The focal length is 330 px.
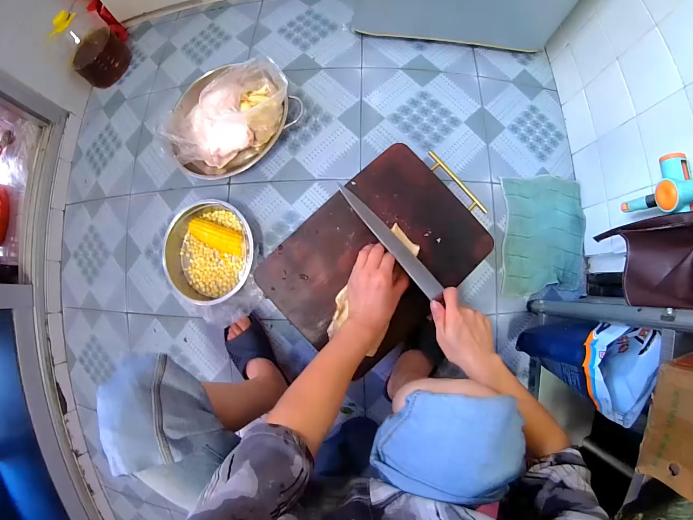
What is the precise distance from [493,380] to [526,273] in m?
0.396

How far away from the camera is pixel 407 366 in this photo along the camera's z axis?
652mm

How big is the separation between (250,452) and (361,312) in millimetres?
246

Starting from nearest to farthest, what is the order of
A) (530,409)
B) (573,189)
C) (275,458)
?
(275,458) < (530,409) < (573,189)

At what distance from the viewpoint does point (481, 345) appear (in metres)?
0.439

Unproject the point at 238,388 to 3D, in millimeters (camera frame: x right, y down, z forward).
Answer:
(-195, 224, 535)

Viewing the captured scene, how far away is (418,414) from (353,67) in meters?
0.784

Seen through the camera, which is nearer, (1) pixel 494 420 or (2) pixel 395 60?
(1) pixel 494 420

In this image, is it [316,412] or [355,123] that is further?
[355,123]

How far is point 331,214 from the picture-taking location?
560mm

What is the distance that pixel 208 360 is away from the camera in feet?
2.339

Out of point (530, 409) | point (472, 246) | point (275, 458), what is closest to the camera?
point (275, 458)

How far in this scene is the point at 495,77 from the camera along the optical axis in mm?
732

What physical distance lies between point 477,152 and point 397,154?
28.0cm

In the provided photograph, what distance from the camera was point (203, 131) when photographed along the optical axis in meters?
0.676

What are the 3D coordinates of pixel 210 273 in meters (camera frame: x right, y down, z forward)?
(-0.313, 0.030, 0.718)

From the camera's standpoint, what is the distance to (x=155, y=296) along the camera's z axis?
28.36 inches

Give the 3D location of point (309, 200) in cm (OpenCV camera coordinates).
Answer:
(-8.3, -13.1, 72.5)

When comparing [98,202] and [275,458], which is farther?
[98,202]

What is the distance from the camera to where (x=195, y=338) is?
2.357ft

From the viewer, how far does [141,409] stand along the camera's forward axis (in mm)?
278

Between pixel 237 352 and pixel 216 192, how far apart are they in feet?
1.206

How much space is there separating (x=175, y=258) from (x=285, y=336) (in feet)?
1.049
